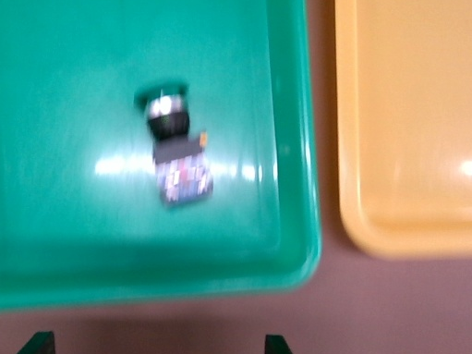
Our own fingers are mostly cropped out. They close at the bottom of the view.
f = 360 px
How far should I advance the hand so its fingertips are level with the yellow tray located at (409,44)?
About 121mm along the axis.
Give the horizontal offset in the image from the fingertips to the yellow tray located at (409,44).
About 179mm right.
What's the vertical misalignment between the gripper heading and the green tray located at (56,220), seen in the wrist cam?
Nudge it 43mm up.
What lateral correction lines the TCP up with the green tray located at (56,220)?
Estimate: 83mm left.
How far past the fingertips, in the pointing direction, is the green tray located at (56,220)?
101mm from the fingertips.
